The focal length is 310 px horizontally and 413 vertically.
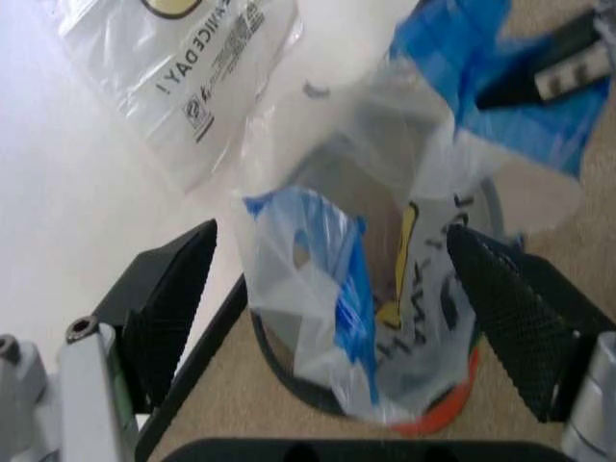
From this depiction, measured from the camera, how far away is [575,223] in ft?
1.487

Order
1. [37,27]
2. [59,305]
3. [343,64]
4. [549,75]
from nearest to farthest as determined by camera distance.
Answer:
1. [549,75]
2. [37,27]
3. [59,305]
4. [343,64]

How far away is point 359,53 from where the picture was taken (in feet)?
2.105

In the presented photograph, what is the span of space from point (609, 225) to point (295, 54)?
508mm

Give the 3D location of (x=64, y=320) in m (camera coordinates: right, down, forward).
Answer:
(-0.336, 0.092, 0.431)

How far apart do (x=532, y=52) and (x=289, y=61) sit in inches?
16.61

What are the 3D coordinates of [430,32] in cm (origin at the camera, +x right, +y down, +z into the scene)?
(8.5, -10.1, 20.9)

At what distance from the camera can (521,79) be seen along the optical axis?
7.05 inches

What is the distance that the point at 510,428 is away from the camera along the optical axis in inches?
15.68

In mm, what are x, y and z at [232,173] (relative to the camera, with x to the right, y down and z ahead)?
(-123, -75, 530)

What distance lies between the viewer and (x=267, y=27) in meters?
0.488

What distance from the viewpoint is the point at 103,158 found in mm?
399

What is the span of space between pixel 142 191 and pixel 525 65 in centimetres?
44.8

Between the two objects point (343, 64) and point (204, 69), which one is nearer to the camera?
point (204, 69)

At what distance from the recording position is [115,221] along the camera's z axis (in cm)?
43.4

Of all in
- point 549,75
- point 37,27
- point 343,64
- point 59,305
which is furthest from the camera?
point 343,64

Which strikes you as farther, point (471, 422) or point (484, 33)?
point (471, 422)

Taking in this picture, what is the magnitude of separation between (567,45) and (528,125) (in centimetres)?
3.7

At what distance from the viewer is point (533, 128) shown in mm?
187

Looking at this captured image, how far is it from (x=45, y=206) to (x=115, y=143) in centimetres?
9.7

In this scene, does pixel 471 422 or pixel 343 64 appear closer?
pixel 471 422

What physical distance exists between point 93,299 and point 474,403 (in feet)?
1.790

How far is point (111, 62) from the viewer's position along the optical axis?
0.349 meters
